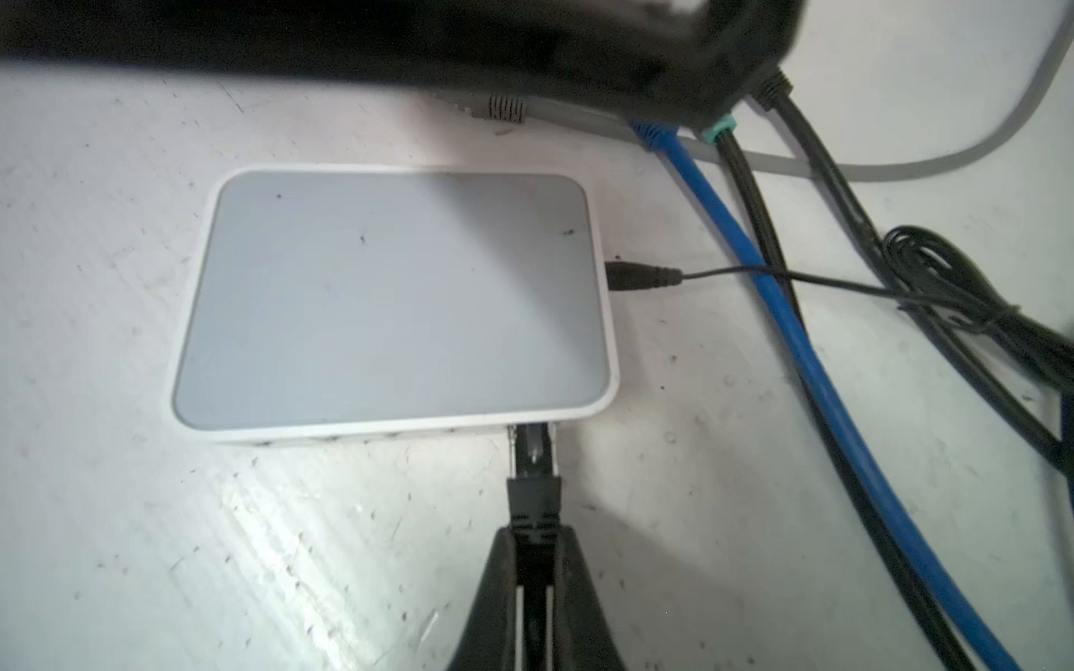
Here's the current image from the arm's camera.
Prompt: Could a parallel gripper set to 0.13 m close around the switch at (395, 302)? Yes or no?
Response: Yes

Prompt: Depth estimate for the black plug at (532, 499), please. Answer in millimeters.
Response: About 87 mm

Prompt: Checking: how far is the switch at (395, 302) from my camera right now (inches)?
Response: About 3.8 in

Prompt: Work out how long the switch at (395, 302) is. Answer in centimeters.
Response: About 10.6 cm

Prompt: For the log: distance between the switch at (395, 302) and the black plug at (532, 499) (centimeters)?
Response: About 5.6 cm

